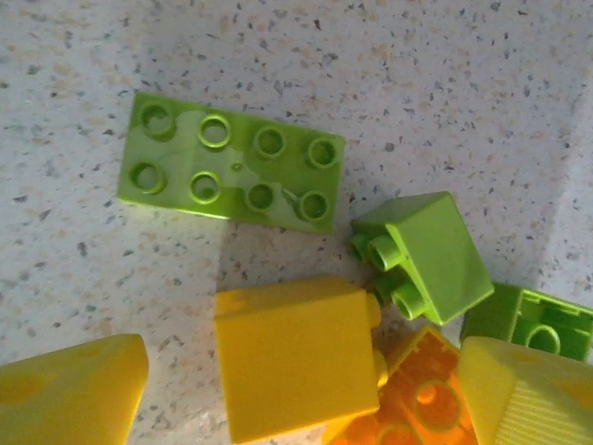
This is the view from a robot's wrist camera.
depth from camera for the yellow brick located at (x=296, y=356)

88 millimetres

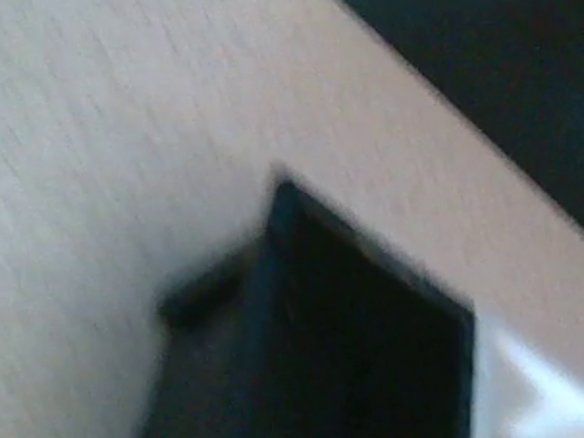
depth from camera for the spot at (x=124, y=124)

365 millimetres

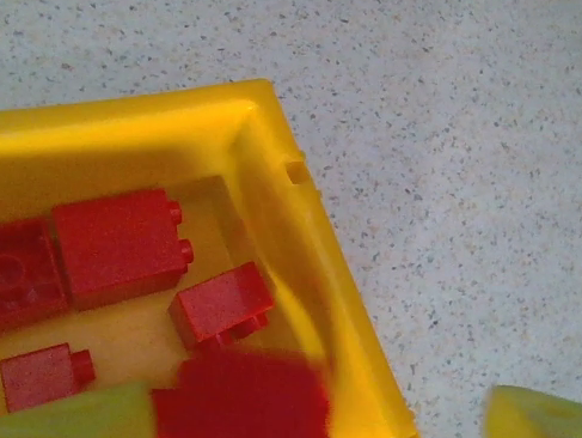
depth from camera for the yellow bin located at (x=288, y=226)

148 millimetres

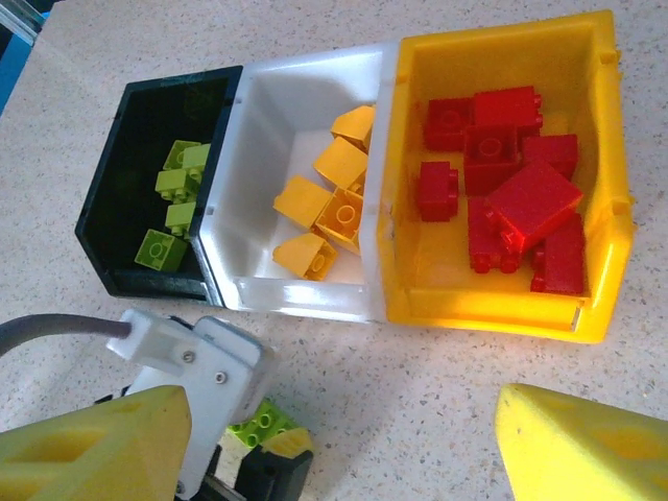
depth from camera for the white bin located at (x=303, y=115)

338 millimetres

